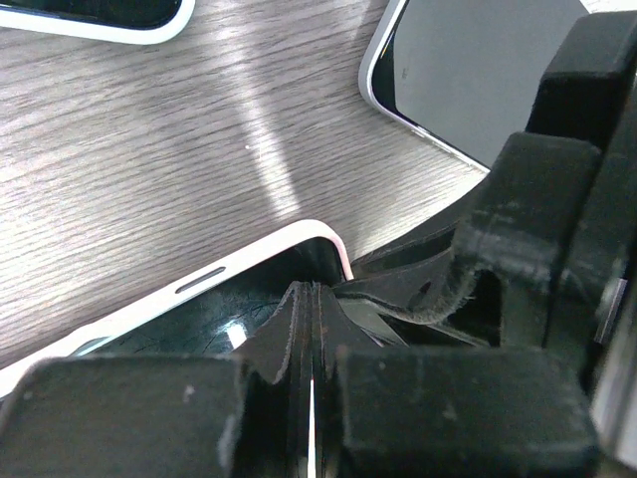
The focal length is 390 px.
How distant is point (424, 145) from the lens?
0.522ft

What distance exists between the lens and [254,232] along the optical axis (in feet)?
0.478

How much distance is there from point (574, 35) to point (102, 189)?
0.123 meters

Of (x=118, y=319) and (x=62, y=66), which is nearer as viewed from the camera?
(x=62, y=66)

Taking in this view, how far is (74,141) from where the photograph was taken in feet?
0.360

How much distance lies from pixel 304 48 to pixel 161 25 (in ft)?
0.146

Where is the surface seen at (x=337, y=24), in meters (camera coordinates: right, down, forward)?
(0.006, -0.069, 0.124)

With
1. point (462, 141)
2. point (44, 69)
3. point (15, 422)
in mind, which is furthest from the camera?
point (462, 141)

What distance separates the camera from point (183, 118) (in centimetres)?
11.8

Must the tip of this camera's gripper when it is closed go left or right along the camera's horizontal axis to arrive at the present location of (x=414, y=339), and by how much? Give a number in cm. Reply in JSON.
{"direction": "right", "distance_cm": 3.2}

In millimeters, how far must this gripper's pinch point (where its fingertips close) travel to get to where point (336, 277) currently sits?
14

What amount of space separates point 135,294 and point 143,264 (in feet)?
0.040

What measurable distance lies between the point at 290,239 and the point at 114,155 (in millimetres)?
63

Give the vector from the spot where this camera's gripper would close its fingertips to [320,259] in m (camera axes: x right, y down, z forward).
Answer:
(0.004, -0.011, 0.001)

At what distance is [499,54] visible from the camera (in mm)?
143

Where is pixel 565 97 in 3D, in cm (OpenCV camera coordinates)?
(4.0, -2.3, 6.2)

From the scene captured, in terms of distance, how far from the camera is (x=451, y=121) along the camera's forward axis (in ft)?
0.485

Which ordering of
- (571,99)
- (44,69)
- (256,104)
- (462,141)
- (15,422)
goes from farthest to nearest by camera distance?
1. (462,141)
2. (256,104)
3. (44,69)
4. (571,99)
5. (15,422)

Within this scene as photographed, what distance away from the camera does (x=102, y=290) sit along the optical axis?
0.132 meters

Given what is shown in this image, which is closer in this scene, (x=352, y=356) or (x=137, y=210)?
(x=352, y=356)

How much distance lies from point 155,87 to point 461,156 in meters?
0.115

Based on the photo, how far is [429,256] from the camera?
4.54 inches

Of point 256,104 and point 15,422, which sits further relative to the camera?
point 256,104

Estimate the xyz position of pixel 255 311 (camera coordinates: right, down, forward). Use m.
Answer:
(-0.024, 0.027, 0.149)

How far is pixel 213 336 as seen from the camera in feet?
0.477

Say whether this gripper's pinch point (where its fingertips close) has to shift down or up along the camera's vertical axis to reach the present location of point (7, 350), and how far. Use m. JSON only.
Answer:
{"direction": "down", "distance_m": 0.018}
